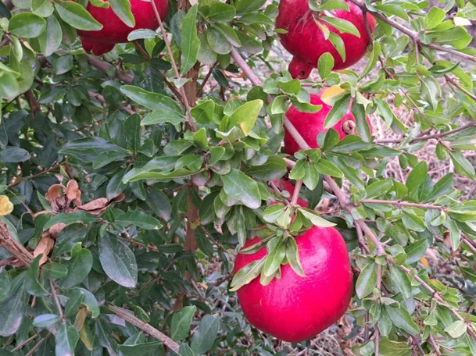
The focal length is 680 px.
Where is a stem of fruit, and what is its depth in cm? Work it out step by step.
Location: (305, 145)
Endpoints: (233, 48), (384, 253)
Size in pixels = sqrt((384 - 233)^2 + (253 - 48)^2) = 255 px
True size: about 21.4 cm
Distance from the camera = focal length * true size / size in pixels = 680 * 21.4 / 255 = 57.1 cm
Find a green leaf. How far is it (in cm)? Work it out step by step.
Location: (151, 99)
Endpoints: (119, 89), (180, 110)
Size in pixels = sqrt((180 - 119)^2 + (110 - 89)^2) = 65 px
True size: about 4.8 cm
Distance from the camera = focal length * true size / size in pixels = 680 * 4.8 / 65 = 50.2 cm
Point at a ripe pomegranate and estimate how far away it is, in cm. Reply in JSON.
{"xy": [108, 13], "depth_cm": 51.6}
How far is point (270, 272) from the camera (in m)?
0.532
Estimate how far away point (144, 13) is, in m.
0.534
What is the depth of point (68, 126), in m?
0.787
